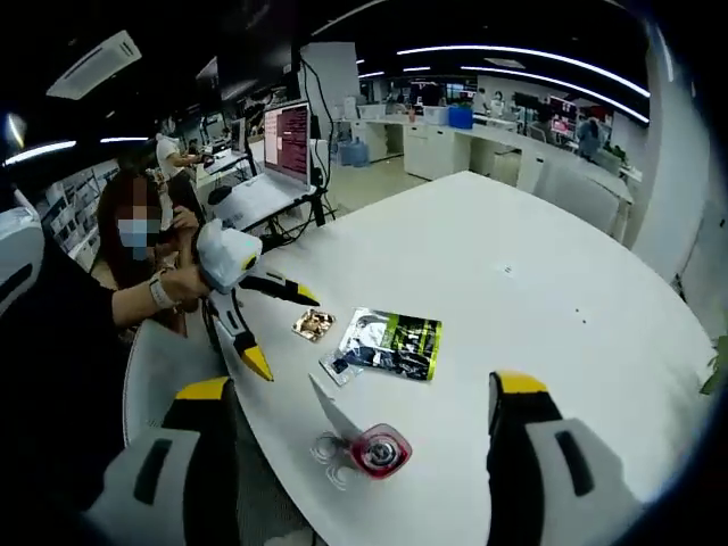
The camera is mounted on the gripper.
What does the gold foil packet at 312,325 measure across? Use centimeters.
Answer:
about 6.5cm
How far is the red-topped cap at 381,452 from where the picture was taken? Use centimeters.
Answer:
about 13.4cm
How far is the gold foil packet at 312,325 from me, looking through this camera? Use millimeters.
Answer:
about 426mm
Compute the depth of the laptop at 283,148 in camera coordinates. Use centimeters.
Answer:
about 60.3cm
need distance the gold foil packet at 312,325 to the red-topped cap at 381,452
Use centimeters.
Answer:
about 31.2cm
